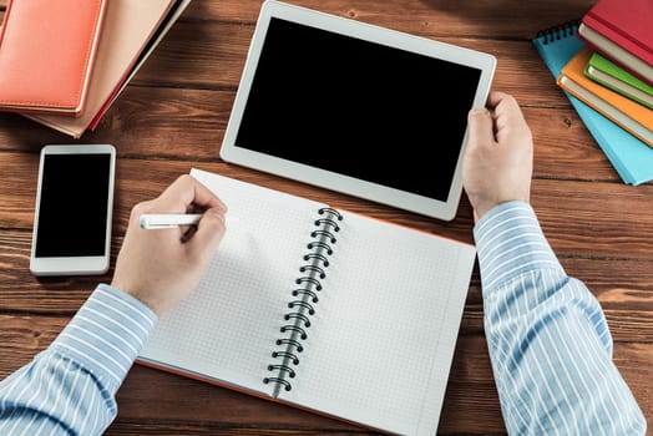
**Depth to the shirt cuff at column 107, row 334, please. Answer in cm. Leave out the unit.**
96.3

